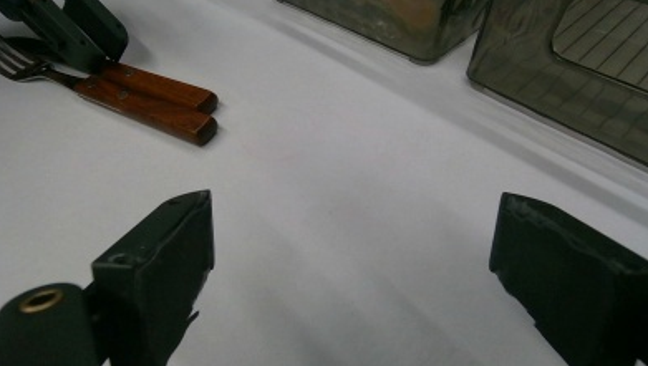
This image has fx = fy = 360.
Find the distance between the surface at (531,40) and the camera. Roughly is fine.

Along the camera's viewing axis, the surface at (531,40) is 16 cm out.

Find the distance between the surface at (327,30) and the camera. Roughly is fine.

Along the camera's viewing axis, the surface at (327,30) is 25 cm out.

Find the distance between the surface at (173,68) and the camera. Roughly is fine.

Along the camera's viewing axis, the surface at (173,68) is 23 cm out.

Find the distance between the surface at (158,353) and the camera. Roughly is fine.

Along the camera's viewing axis, the surface at (158,353) is 6 cm out.

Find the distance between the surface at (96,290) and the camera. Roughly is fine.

Along the camera's viewing axis, the surface at (96,290) is 6 cm out.

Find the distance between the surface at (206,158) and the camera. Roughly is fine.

Along the camera's viewing axis, the surface at (206,158) is 18 cm out.

